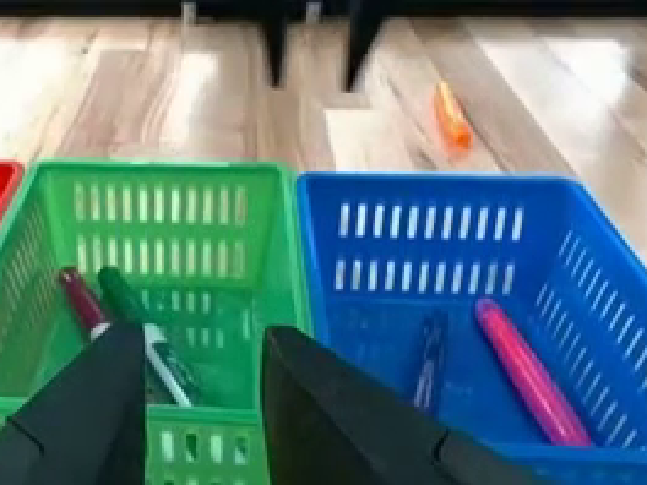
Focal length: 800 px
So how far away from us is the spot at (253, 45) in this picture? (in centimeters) About 64.9 centimeters
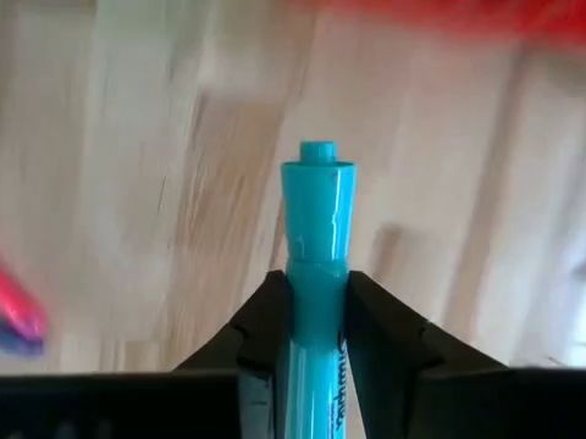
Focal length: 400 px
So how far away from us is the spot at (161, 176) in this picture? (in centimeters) About 17.0 centimeters
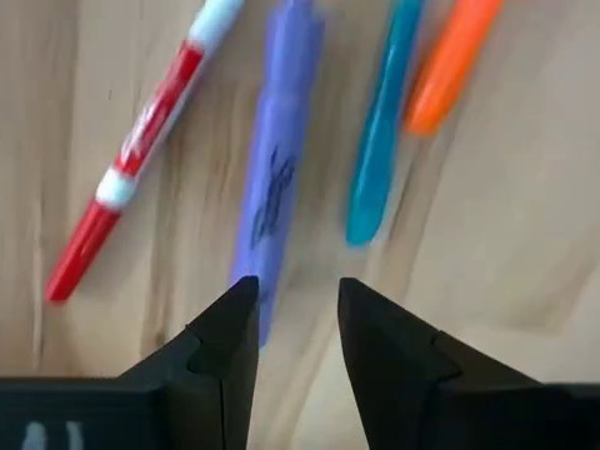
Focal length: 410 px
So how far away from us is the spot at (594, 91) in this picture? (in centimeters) About 16.1 centimeters
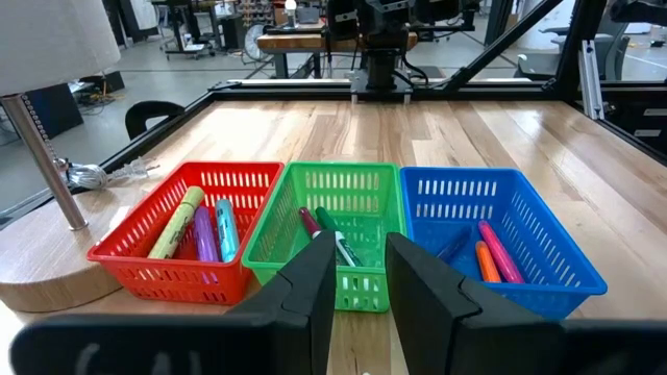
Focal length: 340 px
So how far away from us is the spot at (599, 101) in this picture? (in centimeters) About 58.8 centimeters
